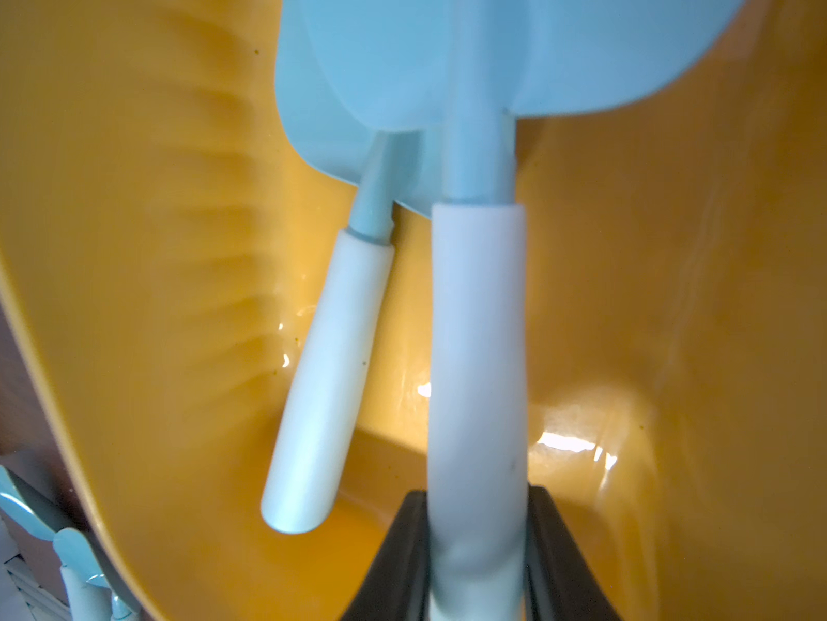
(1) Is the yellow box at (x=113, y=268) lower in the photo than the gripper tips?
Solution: no
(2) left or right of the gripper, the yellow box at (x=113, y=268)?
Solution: left
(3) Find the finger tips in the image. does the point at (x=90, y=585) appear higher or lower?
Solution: lower
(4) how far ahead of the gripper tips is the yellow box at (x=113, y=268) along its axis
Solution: approximately 0.9 inches
